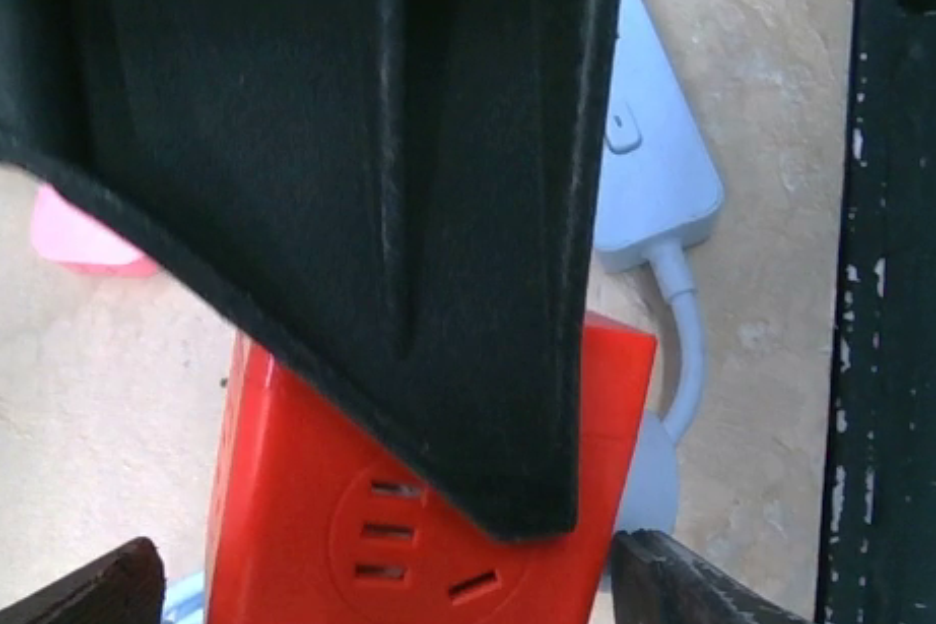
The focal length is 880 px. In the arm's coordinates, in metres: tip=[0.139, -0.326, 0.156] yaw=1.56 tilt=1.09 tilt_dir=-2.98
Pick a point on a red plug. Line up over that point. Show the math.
Red plug: at (364, 588)
Where the gripper would land: (399, 545)
Offset right in the picture: about 0.003 m
Offset up in the picture: about -0.008 m
Picture right, in the arm's axes = (cos(yaw), sin(yaw)) = (cos(1.56), sin(1.56)) = (0.011, 1.000)
Picture up, in the arm's axes = (-sin(yaw), cos(yaw)) = (-1.000, 0.011)
Move = offset right * picture right + offset up * picture up = 0.003 * (0.011, 1.000) + (-0.008) * (-1.000, 0.011) = (0.008, 0.003) m
New position = tip + move = (0.139, -0.326) + (0.008, 0.003) = (0.147, -0.323) m
Length of the move = sqrt(0.008^2 + 0.003^2) = 0.009 m
Lined up before the move (within 0.02 m)? 0.009 < 0.02, so yes
